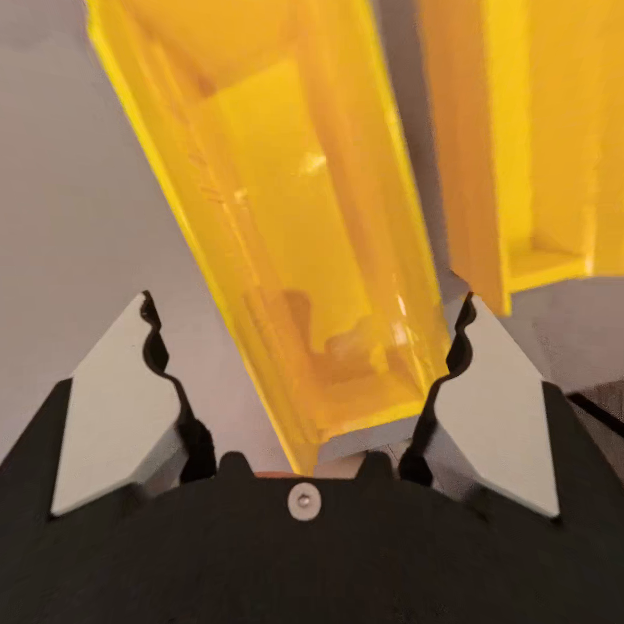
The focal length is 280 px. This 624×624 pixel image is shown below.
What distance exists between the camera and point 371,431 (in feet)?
1.162

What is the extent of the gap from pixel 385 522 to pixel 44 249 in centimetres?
36.3

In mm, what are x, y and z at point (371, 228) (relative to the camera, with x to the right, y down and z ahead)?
(43, -61, 199)

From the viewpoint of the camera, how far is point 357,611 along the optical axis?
39 millimetres

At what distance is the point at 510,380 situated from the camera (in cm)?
8.0

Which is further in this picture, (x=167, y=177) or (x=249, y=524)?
(x=167, y=177)

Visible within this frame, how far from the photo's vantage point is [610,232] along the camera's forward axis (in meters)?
0.200

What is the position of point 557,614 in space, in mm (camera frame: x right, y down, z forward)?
(34, 42, 39)

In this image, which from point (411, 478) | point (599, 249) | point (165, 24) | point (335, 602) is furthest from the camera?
point (599, 249)

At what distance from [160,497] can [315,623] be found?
3.2cm

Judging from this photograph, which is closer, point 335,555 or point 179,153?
point 335,555

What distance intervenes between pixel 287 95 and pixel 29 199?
25.1 centimetres

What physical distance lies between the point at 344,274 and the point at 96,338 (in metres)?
0.280

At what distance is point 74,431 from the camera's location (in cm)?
6.5

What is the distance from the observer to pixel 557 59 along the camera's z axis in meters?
0.195

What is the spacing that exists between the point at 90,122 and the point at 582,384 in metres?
0.566

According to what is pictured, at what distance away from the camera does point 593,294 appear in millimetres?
286

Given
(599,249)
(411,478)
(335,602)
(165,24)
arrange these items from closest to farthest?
(335,602), (411,478), (165,24), (599,249)

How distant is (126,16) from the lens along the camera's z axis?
0.432 ft

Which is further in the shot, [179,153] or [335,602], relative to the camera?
[179,153]

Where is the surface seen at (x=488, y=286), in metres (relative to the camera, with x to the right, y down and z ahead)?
(0.126, -0.018, 0.197)

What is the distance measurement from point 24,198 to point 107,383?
0.969ft

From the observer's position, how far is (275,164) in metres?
0.219
